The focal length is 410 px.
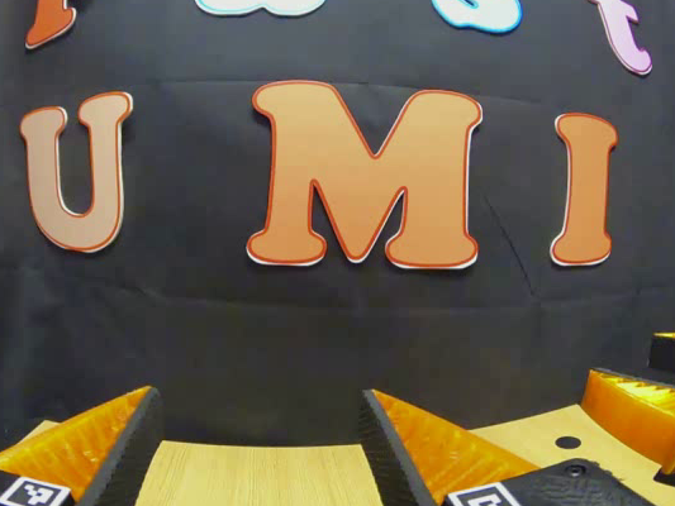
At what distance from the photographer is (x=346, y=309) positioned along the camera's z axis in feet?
2.036

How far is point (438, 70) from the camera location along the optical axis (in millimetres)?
594

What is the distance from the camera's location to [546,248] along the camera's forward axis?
611 millimetres

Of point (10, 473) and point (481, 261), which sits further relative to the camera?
point (481, 261)

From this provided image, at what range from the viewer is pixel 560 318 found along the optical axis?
2.022 feet

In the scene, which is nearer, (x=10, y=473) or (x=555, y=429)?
(x=10, y=473)

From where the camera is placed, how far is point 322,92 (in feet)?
1.897

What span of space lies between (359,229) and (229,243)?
0.194 metres

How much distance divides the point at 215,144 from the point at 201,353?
1.217 feet

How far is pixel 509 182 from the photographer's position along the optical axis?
24.12 inches

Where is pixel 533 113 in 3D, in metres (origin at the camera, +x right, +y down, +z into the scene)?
(0.338, -0.251, 0.584)

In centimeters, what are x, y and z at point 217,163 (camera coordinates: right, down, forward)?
(-17.9, -15.3, 57.6)

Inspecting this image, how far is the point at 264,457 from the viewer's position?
0.582 metres

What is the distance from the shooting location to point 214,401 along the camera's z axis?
0.600 metres

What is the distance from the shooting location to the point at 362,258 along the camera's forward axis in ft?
1.998

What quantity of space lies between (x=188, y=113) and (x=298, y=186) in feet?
0.721

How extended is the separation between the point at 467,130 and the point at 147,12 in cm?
60.7

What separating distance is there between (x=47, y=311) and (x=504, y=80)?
3.005ft

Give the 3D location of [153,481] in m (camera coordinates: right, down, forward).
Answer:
(-0.246, 0.391, 0.462)

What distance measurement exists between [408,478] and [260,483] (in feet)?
1.759

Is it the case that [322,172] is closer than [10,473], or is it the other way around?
[10,473]
